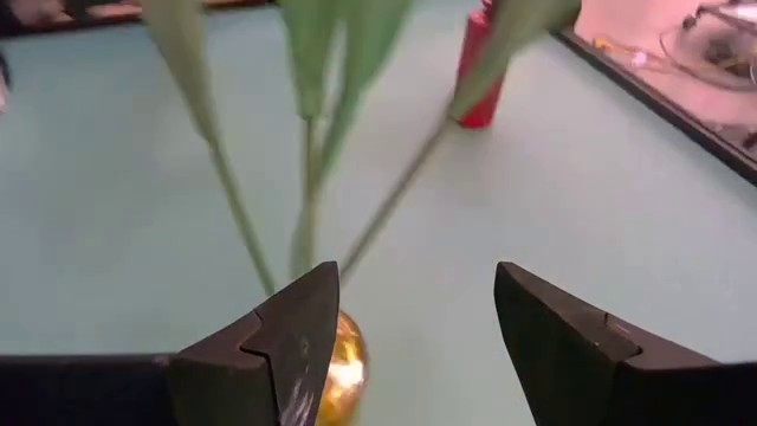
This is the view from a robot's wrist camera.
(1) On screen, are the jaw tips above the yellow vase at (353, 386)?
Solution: Yes.
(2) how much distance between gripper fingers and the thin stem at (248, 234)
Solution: approx 26.3 cm
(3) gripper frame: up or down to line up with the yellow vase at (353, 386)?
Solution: The gripper should go down.
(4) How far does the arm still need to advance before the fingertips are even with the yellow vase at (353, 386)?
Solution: I'd say 5.1 cm.
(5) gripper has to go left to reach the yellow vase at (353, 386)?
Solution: yes
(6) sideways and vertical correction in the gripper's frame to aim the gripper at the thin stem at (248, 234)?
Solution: Go 13.2 cm left and 7.9 cm down.
